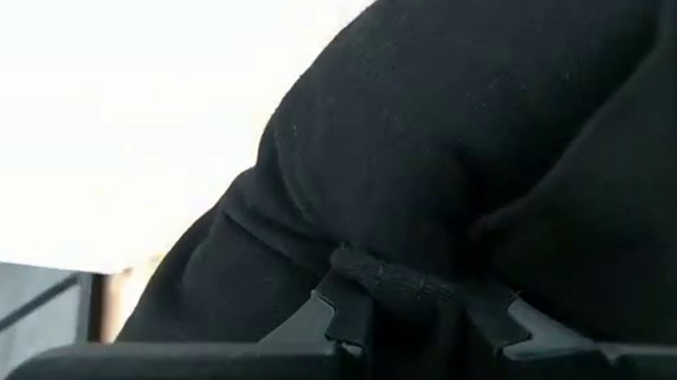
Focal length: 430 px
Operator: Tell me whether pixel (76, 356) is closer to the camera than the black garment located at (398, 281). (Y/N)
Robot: Y
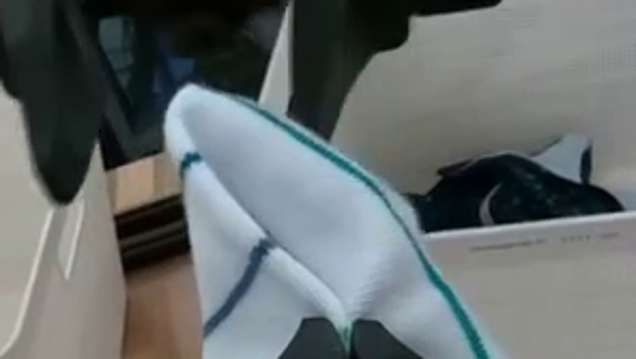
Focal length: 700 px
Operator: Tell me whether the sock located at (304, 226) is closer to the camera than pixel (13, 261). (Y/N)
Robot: Y
